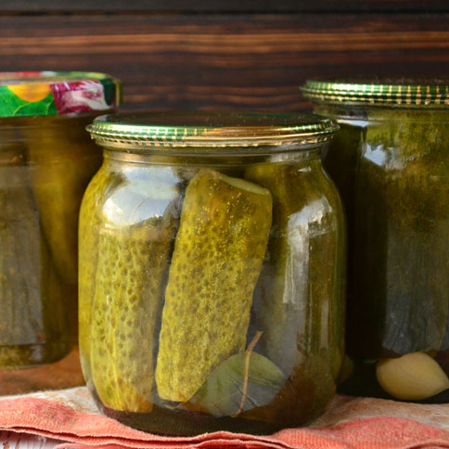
the pickled cucumber at 133,286 how wide
Answer: Probably around 2.4 centimetres.
What is the longest measurement of the pickled cucumber at 133,286?
Answer: 8.6 centimetres, roughly.
longest dimension the screw-top jar lid at 210,130
Answer: Around 8.6 centimetres long.
